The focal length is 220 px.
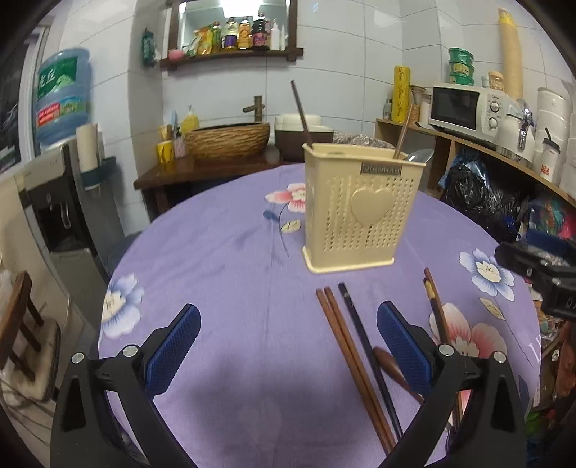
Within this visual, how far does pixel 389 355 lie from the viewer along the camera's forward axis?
17.3 cm

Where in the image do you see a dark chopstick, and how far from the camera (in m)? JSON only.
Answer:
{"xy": [367, 353], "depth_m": 0.187}

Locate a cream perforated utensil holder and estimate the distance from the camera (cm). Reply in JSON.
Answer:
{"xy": [360, 209], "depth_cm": 23.8}

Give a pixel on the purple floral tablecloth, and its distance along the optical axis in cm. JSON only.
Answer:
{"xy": [223, 259], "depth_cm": 30.5}

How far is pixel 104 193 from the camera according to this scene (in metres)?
0.675

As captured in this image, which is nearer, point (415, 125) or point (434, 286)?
point (434, 286)

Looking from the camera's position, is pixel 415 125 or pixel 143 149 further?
pixel 415 125

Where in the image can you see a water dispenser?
(61,202)

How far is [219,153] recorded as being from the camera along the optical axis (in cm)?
77.1

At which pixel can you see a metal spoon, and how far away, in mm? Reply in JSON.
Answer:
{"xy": [419, 156], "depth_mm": 226}

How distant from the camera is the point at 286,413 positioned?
142mm

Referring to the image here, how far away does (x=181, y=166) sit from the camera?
818 mm

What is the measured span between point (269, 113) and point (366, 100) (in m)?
0.602

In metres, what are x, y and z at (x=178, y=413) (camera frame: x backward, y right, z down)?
(-0.128, -0.095, 0.148)

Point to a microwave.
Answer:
[464,108]

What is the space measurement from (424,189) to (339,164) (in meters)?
1.159

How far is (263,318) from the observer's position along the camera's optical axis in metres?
0.226

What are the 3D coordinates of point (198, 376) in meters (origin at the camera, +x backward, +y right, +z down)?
(-0.164, -0.084, 0.124)

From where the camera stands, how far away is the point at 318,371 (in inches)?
6.92

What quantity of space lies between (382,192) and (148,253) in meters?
0.352

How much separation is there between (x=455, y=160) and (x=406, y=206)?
2.492ft

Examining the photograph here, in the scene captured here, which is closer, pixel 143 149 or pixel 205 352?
pixel 205 352

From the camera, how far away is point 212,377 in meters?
0.165
